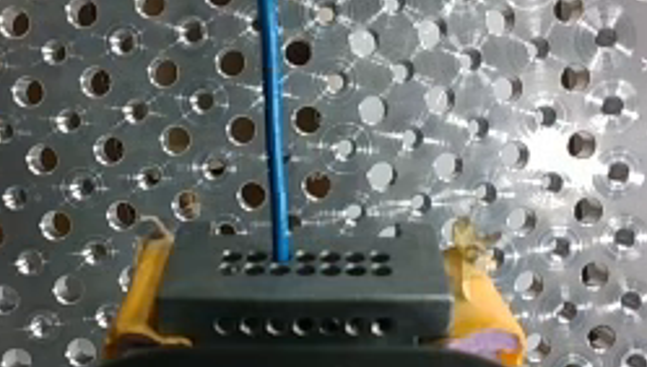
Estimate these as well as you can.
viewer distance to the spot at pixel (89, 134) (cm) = 23.1
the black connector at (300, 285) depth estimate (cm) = 10.9
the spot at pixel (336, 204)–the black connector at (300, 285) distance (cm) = 12.8
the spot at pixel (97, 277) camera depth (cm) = 23.6
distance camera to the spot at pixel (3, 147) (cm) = 23.0
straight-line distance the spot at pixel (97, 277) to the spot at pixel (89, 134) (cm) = 4.4
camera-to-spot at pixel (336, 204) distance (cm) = 23.6
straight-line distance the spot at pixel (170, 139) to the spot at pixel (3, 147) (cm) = 4.9
